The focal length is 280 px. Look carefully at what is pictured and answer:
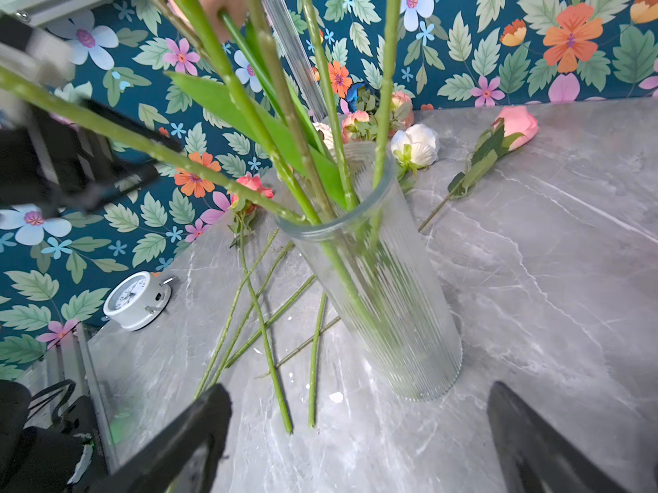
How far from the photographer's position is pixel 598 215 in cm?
27.1

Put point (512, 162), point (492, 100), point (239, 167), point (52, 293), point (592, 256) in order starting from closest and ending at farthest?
point (592, 256), point (512, 162), point (492, 100), point (52, 293), point (239, 167)

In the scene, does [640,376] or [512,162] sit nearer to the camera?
[640,376]

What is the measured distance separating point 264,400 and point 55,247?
1.695ft

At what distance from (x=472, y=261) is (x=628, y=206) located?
0.163 m

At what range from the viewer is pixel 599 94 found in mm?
373

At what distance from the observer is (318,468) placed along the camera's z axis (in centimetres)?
24.5

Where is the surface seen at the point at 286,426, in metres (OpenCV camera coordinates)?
(-0.040, 0.164, 0.278)

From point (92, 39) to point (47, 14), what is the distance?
0.059 metres

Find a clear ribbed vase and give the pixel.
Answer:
(374, 273)

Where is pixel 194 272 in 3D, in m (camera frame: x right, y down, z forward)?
(-0.250, 0.045, 0.541)

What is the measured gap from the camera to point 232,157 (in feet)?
2.347

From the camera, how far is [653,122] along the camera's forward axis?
0.312 meters

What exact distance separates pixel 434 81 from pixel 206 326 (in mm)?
583

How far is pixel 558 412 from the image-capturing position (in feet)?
0.642

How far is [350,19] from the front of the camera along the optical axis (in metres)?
0.570

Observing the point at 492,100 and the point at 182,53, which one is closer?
the point at 492,100

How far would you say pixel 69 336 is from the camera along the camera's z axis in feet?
1.893

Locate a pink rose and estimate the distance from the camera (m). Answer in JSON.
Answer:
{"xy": [515, 123], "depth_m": 0.350}
